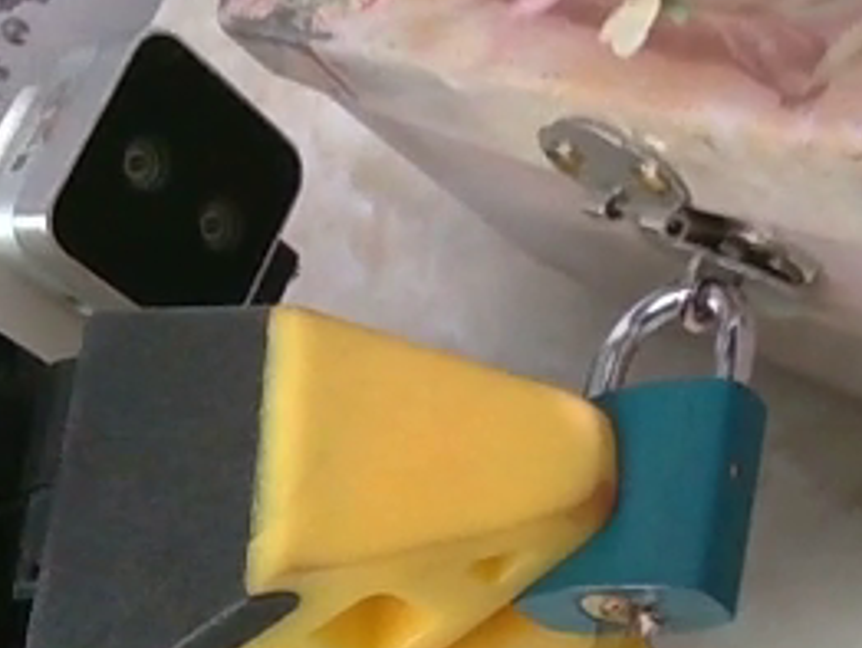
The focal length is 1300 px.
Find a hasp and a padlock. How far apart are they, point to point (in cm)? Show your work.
Hasp: at (669, 208), depth ≈ 14.1 cm
Padlock: at (685, 481), depth ≈ 12.9 cm
Difference across the image ≈ 2.8 cm
Depth difference = 14.1 - 12.9 = 1.2 cm
Distance = √(difference across the image² + depth difference²) = √(2.8² + 1.2²) = 3.0 cm
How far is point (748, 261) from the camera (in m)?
0.141
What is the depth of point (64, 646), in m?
0.139
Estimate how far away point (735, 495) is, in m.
0.130
